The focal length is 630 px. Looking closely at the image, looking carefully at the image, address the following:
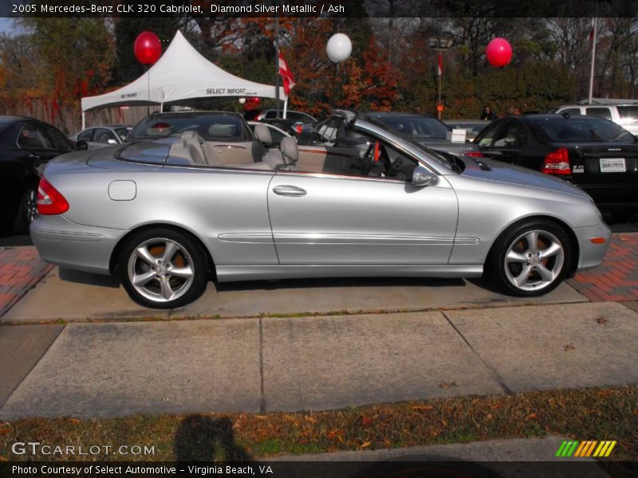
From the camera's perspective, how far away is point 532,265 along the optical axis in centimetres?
504

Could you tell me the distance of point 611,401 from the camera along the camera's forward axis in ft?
11.5

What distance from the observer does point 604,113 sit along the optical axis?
15000 millimetres

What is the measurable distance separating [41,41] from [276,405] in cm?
3181

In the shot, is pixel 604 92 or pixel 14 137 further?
pixel 604 92

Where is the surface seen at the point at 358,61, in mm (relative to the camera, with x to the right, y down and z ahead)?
(1800, -8092, 28906)

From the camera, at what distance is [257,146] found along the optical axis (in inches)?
248

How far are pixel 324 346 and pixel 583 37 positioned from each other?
34377 mm

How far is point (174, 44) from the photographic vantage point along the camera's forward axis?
16.5 m

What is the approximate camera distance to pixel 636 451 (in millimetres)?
3104

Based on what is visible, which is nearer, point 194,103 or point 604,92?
point 194,103

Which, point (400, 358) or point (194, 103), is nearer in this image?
point (400, 358)

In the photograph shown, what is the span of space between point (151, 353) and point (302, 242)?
4.53 feet

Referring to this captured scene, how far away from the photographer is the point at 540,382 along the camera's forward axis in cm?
377

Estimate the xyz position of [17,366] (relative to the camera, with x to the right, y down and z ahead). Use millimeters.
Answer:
(-1900, 808, 4000)

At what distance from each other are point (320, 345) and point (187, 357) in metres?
0.88

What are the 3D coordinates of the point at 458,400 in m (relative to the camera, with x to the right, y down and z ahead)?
(0.78, 0.90, 3.54)

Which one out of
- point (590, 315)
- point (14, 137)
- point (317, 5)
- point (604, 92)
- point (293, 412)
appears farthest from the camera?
point (604, 92)

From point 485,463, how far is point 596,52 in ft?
117

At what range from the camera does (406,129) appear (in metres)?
9.91

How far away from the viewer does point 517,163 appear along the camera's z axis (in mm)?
8180

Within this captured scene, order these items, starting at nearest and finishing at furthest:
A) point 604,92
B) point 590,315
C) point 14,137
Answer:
1. point 590,315
2. point 14,137
3. point 604,92

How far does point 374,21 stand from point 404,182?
1199 inches
